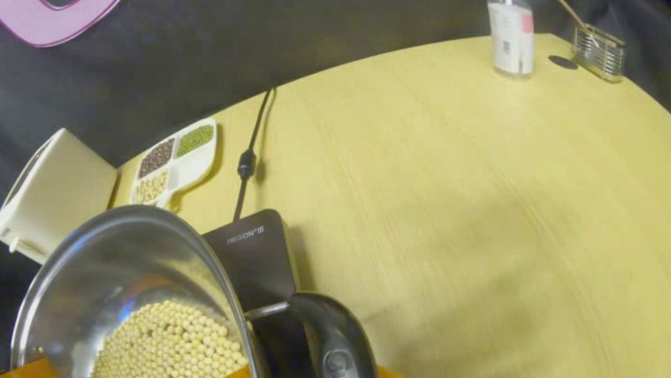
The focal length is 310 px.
Query: Distance of the point at x=201, y=193 from camera < 30 inches? Write 1 for yes and 0 for no.
Result: 1
Query: Compared to the point at x=491, y=335, how much farther from the lens is the point at x=512, y=215 in inches?
Result: 2.4 inches
Query: Determine whether the point at x=393, y=69 is located at a distance greater than 13 inches from the camera. Write 1 for yes and 0 for no.
Result: 1
